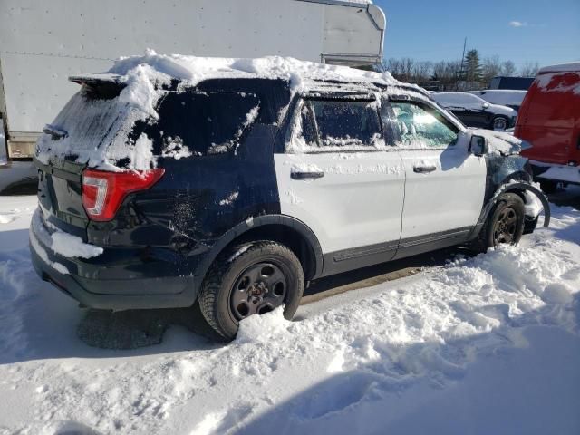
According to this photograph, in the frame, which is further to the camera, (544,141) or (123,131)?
(544,141)

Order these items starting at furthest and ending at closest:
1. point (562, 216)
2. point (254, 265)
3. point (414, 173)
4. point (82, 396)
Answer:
point (562, 216) > point (414, 173) > point (254, 265) > point (82, 396)

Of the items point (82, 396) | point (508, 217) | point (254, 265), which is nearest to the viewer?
point (82, 396)

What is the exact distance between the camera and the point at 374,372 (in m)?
2.69

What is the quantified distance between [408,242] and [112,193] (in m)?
2.49

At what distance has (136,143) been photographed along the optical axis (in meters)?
2.54

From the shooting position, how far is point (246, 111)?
290cm

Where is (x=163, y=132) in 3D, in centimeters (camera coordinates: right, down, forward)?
(-75, -50, 262)

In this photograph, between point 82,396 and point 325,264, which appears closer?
point 82,396

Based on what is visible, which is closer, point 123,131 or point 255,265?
point 123,131

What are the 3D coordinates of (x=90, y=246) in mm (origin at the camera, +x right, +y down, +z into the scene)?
(-1150, 164, 2537)

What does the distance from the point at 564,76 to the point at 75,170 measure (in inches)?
301

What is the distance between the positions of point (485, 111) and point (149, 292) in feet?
62.7

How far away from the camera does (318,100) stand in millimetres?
3244

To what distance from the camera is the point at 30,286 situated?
3666 mm

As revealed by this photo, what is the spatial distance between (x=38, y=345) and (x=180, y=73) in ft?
6.66

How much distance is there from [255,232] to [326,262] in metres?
0.66

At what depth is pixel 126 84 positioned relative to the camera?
265cm

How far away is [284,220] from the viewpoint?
3.02m

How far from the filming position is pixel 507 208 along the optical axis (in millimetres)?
4773

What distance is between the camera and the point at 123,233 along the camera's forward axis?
2.53m

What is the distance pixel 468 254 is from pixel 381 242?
1.80 m

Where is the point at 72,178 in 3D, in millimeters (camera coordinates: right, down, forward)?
(-1261, -229, 2562)
